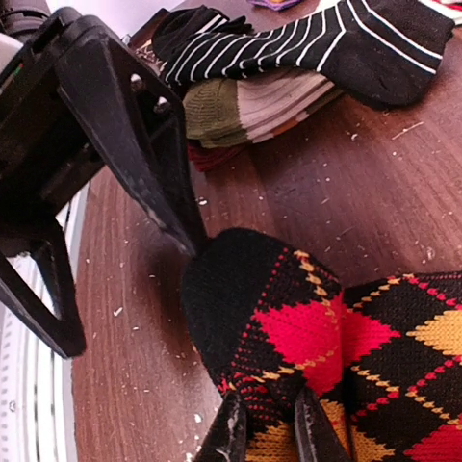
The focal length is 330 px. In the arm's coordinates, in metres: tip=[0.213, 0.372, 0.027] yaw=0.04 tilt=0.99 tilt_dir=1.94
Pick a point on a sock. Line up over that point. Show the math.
Sock: at (379, 48)
Spot straight below the gripper: (272, 404)
Error right in the image ≈ 0.063 m
Error up in the image ≈ 0.158 m
Image right, in the arm's axes = (cos(yaw), sin(yaw)) = (cos(0.04), sin(0.04)) = (0.999, 0.040)
Image up, in the arm's axes = (-sin(yaw), cos(yaw)) = (-0.040, 0.999)
Move = error right × image right + error up × image up = 0.063 × (0.999, 0.040) + 0.158 × (-0.040, 0.999) = (0.057, 0.160) m
Target = tip + move = (0.213, 0.372) + (0.057, 0.160) = (0.270, 0.532) m
Distance to move = √(0.057² + 0.160²) = 0.170 m
Lined up to begin with (within 0.02 m)? 0.170 ≥ 0.02, so no
